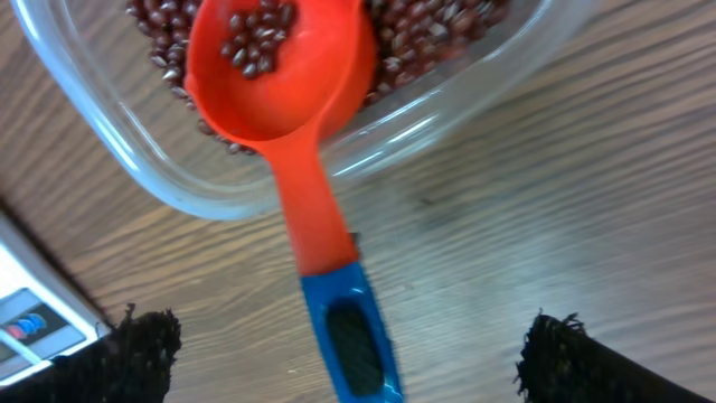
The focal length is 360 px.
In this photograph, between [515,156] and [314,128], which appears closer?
[314,128]

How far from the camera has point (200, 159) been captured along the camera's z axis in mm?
203

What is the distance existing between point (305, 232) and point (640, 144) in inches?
5.96

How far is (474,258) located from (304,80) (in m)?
0.126

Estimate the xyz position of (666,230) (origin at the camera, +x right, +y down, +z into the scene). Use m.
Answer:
(0.146, 0.014, 0.168)

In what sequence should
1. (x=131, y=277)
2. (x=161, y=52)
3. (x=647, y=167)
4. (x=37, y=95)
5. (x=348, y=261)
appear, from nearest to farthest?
(x=348, y=261), (x=161, y=52), (x=647, y=167), (x=37, y=95), (x=131, y=277)

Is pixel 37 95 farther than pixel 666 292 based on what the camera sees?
Yes

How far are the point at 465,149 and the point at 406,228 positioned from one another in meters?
0.052

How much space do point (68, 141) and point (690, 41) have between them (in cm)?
31.4

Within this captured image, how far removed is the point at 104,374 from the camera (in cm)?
6.9

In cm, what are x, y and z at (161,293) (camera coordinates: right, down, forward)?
(-13.4, 6.5, 24.9)

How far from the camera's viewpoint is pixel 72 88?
0.116 meters

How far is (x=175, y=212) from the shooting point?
0.725 ft

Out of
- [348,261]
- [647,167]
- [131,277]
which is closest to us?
[348,261]

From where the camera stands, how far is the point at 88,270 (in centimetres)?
25.5

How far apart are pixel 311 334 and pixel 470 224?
0.125m

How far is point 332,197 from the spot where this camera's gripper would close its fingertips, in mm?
39

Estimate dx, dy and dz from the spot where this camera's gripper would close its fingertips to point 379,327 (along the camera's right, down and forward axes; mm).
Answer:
(8, 3, 14)

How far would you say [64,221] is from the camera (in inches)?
9.53

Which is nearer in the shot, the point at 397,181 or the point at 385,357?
the point at 385,357

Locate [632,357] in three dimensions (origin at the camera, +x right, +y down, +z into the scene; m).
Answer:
(0.152, 0.086, 0.196)

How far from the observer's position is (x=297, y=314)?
0.760 ft

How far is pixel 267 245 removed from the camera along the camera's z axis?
216 mm

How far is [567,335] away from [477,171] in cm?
10.4

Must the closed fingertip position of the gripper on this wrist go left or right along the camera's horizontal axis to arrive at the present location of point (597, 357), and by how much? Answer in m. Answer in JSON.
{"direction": "right", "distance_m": 0.049}

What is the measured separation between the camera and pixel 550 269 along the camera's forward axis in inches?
7.35

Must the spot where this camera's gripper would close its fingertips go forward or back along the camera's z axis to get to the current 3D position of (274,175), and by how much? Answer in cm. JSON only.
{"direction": "forward", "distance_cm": 1.8}
